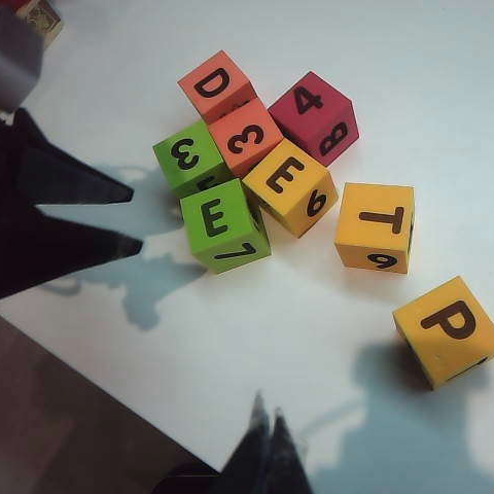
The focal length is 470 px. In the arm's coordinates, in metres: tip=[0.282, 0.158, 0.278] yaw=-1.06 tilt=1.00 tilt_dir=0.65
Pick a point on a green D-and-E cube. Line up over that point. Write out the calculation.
Green D-and-E cube: at (226, 232)
Spot straight below the gripper: (380, 456)
Offset right in the picture ~ -0.106 m
Offset up in the picture ~ 0.151 m
Picture right, in the arm's axes = (cos(yaw), sin(yaw)) = (cos(-1.06), sin(-1.06)) = (0.489, -0.872)
Picture up, in the arm's axes = (-sin(yaw), cos(yaw)) = (0.872, 0.489)
Move = offset right * picture right + offset up * picture up = -0.106 * (0.489, -0.872) + 0.151 * (0.872, 0.489) = (0.080, 0.166) m
New position = tip + move = (0.282, 0.158) + (0.080, 0.166) = (0.362, 0.324) m
Length of the move = sqrt(0.080**2 + 0.166**2) = 0.184 m
Already lined up (within 0.02 m)? 0.184 >= 0.02, so no
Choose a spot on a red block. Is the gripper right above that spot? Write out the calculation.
Red block: at (313, 113)
Spot straight below the gripper: (380, 456)
Offset right in the picture ~ -0.038 m
Offset up in the picture ~ 0.249 m
Picture right, in the arm's axes = (cos(yaw), sin(yaw)) = (cos(-1.06), sin(-1.06)) = (0.489, -0.872)
Picture up, in the arm's axes = (-sin(yaw), cos(yaw)) = (0.872, 0.489)
Move = offset right * picture right + offset up * picture up = -0.038 * (0.489, -0.872) + 0.249 * (0.872, 0.489) = (0.199, 0.155) m
New position = tip + move = (0.282, 0.158) + (0.199, 0.155) = (0.481, 0.313) m
Length of the move = sqrt(0.199**2 + 0.155**2) = 0.252 m
Lined up (within 0.02 m)? 0.252 >= 0.02, so no
